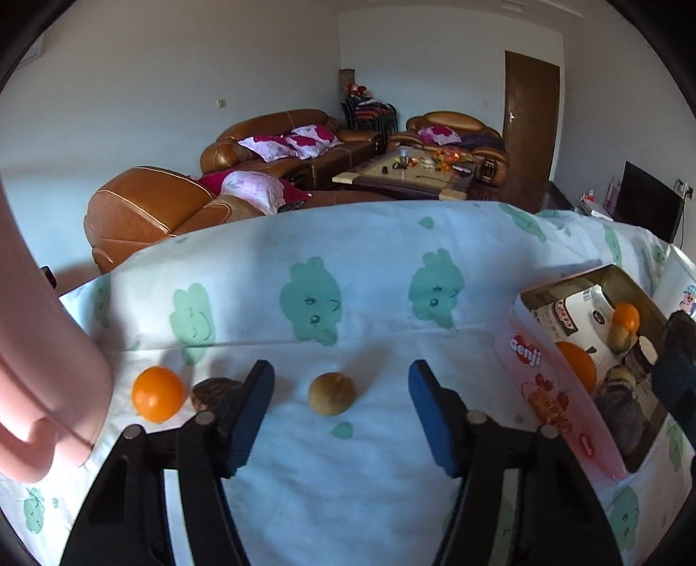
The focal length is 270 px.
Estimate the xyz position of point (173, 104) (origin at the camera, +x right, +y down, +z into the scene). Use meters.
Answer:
(-1.425, -1.655, 1.483)

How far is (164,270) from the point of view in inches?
7.13

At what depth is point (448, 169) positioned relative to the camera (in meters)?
1.64

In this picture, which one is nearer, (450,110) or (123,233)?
(123,233)

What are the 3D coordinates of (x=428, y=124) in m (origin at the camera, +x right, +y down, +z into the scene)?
(1.241, -2.444, 3.017)

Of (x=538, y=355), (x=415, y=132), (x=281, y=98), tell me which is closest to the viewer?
(x=538, y=355)

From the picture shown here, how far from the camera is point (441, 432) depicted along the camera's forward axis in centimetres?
7.1

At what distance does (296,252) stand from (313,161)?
2214 mm

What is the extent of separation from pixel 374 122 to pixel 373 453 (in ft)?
13.31

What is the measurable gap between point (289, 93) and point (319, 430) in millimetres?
3649

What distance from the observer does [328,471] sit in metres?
0.12

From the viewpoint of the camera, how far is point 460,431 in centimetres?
6.7

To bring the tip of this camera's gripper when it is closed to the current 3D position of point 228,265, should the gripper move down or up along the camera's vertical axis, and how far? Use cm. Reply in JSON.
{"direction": "up", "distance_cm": 5.8}

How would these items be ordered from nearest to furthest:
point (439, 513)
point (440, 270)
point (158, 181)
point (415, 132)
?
point (439, 513)
point (440, 270)
point (158, 181)
point (415, 132)

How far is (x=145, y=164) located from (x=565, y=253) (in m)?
2.46

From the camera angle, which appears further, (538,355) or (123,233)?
(123,233)

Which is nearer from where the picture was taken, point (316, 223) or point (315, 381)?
point (315, 381)

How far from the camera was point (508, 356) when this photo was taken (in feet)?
0.52

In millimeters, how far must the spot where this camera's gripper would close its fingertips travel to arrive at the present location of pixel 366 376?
42

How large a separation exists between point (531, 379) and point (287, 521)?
0.547 ft

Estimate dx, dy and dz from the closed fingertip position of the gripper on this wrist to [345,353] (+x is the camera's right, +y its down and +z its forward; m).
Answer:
(0.004, 0.003, 0.050)

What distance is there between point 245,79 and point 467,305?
3122 mm

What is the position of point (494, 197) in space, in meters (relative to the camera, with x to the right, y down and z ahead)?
(1.815, -1.185, 2.579)

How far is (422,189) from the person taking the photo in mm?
1324

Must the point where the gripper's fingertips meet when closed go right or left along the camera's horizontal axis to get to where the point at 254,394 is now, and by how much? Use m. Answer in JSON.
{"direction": "left", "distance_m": 0.031}

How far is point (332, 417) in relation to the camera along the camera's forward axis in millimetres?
147

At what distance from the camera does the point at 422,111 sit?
127.57 inches
